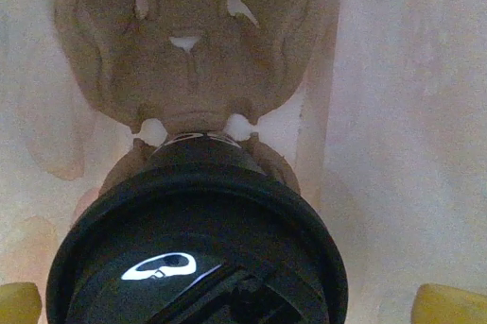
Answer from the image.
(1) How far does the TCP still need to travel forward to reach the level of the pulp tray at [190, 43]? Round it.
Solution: 3in
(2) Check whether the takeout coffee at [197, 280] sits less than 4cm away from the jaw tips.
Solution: yes
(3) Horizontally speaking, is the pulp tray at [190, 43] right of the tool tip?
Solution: no
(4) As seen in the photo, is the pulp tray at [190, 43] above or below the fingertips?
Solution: above
